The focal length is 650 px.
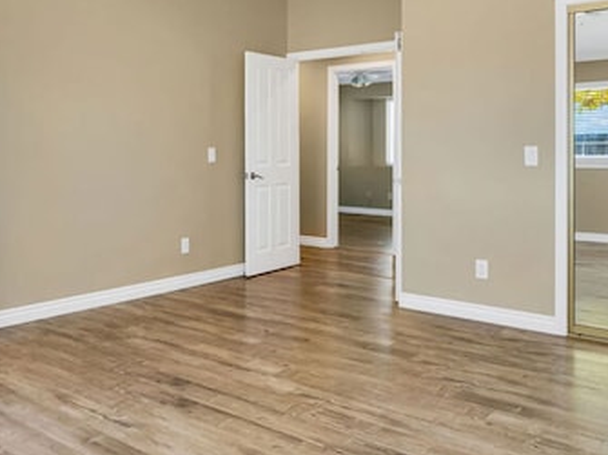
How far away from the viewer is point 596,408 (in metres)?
3.26

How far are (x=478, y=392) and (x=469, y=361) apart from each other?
0.50m

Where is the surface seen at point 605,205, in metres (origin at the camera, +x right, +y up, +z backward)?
(1.91, 0.15, -4.41)

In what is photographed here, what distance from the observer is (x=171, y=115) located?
216 inches

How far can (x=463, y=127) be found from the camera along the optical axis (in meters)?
4.81

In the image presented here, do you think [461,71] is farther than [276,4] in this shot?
No

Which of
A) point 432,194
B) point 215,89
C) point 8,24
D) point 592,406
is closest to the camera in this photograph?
point 592,406

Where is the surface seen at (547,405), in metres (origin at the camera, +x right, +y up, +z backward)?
(1.14, -0.84, -3.28)

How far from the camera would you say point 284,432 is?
2848mm

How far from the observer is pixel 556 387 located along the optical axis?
11.6ft

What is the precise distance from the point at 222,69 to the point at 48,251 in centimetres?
242

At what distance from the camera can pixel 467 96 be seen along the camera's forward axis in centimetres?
477

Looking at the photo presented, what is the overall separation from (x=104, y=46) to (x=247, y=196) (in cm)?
200

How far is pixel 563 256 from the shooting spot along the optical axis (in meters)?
4.48

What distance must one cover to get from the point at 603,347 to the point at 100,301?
11.4ft

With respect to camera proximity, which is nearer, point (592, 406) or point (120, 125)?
point (592, 406)

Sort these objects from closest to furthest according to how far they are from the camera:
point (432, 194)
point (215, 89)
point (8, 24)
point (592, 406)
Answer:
point (592, 406)
point (8, 24)
point (432, 194)
point (215, 89)

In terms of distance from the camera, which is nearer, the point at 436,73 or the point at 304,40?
the point at 436,73

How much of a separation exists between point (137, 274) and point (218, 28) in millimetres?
2382

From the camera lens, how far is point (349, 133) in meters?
12.8

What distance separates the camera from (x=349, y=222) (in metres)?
11.3

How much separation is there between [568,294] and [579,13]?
1.81 metres

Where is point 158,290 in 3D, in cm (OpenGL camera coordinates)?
(-124, -54, -544)
